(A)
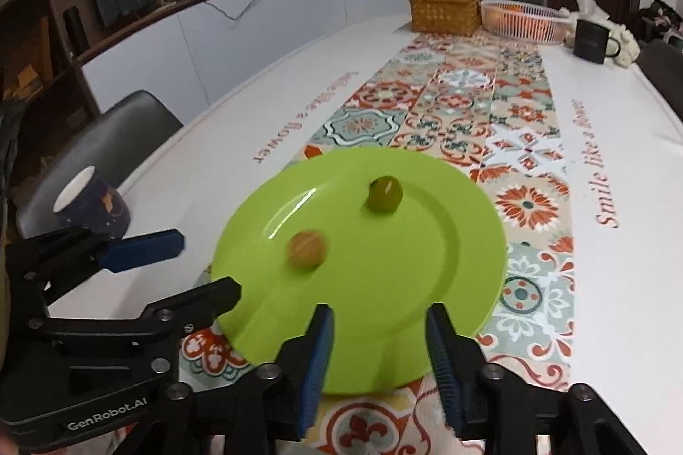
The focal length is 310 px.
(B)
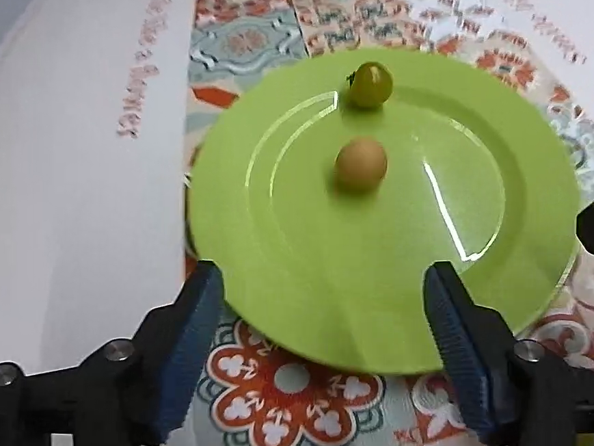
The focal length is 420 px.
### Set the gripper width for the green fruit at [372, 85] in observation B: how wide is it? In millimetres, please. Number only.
27

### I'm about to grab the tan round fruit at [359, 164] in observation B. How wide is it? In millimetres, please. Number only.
29

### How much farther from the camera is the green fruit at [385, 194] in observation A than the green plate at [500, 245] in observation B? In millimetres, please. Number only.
40

